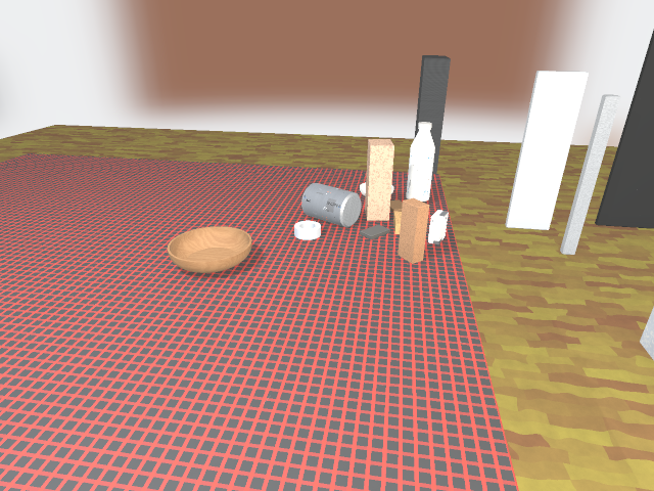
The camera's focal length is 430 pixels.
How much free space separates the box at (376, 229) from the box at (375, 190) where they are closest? About 3.9 centimeters.
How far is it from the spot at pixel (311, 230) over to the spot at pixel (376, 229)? About 13.5 centimeters.
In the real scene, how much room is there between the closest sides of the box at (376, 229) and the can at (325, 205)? About 3.6 centimeters.
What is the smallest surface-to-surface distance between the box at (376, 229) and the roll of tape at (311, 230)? About 7.9 centimeters.
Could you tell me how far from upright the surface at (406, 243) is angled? About 0 degrees.
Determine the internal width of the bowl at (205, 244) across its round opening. About 13.6 centimeters.
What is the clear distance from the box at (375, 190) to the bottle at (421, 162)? About 9.7 centimeters.
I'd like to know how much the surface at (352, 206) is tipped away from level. About 90 degrees.
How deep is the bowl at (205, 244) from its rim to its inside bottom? About 3.2 centimeters.
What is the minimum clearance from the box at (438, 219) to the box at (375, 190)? About 11.0 centimeters.
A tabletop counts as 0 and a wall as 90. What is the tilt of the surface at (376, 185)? About 90 degrees.
